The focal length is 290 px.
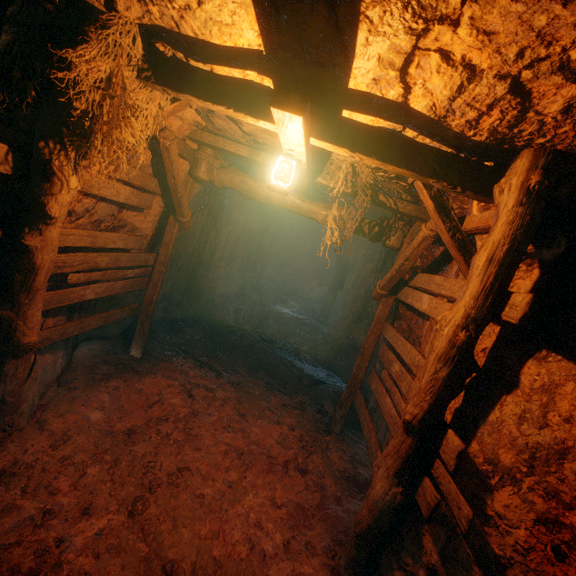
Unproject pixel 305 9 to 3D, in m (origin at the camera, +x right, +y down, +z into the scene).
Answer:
(0.11, -1.77, 1.85)

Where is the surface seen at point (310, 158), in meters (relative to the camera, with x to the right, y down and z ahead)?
(0.28, -1.59, 3.57)

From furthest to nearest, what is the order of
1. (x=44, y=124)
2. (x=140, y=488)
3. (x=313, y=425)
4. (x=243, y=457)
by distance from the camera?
(x=313, y=425)
(x=243, y=457)
(x=140, y=488)
(x=44, y=124)

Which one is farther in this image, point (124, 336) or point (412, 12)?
point (124, 336)

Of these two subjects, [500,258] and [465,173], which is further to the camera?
[465,173]

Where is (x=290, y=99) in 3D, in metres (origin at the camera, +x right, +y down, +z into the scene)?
(0.02, -1.44, 2.22)

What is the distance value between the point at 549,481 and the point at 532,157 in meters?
2.38

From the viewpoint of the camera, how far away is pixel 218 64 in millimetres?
2876

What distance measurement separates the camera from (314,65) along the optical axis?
238 centimetres

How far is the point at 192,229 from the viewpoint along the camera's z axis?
749 cm

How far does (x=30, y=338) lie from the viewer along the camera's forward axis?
9.82ft

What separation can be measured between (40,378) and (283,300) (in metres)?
12.1

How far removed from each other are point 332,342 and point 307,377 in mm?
3368

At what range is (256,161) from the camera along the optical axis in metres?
4.71

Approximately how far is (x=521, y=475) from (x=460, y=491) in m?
0.55

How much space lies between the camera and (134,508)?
3026mm

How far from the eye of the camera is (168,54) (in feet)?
9.77

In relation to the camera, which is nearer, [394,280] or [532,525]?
[532,525]

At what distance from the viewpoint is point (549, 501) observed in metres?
1.96

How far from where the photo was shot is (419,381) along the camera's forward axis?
2745 millimetres

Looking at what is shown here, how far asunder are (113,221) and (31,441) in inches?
122

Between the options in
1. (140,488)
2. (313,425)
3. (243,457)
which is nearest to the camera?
(140,488)

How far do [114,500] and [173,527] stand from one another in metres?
0.67
